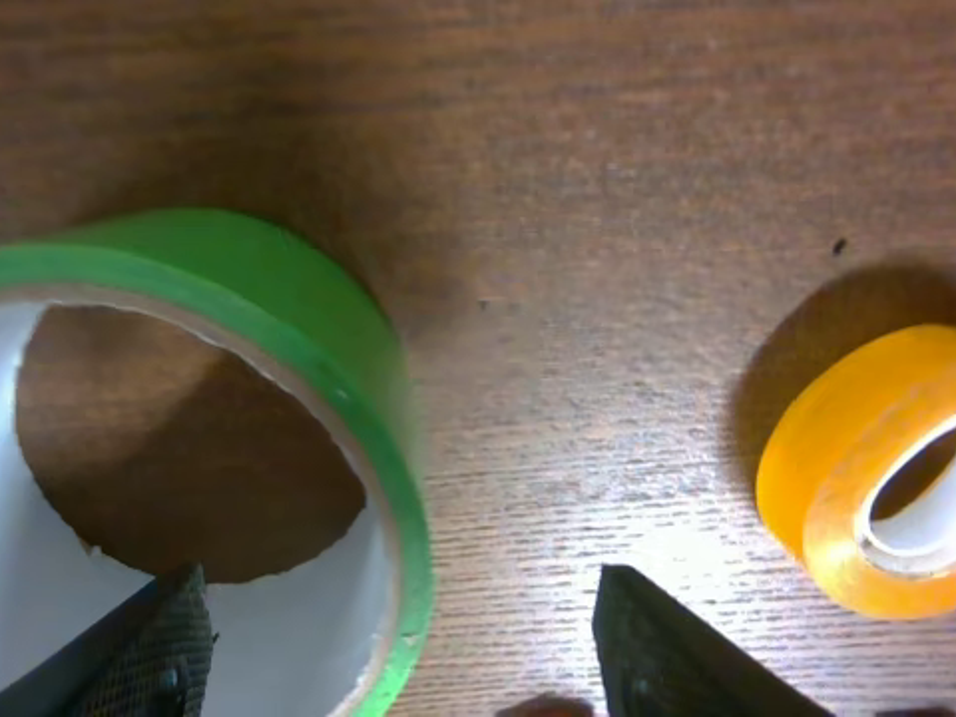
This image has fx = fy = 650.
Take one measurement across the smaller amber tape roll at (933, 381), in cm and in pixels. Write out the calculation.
True size: about 5.8 cm
Edges: (903, 331), (903, 618)
Apparent size = 618 - 331 = 287 px
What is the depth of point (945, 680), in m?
0.16
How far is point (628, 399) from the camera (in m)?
0.13
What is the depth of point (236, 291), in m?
0.08
